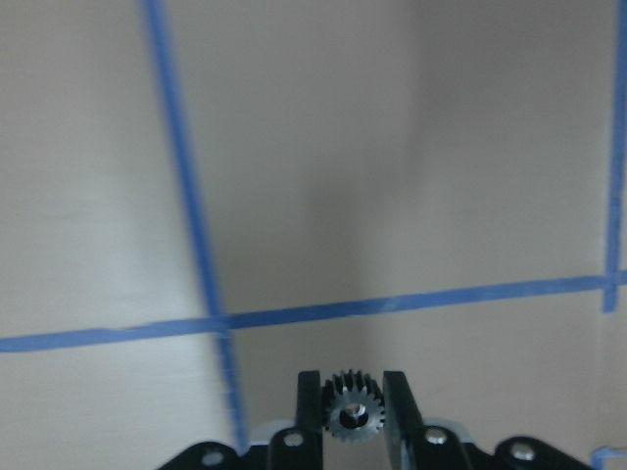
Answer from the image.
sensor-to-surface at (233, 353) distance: 11.8 inches
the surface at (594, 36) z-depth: 10.4 inches
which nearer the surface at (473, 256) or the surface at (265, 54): the surface at (265, 54)
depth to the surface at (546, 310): 12.1 inches
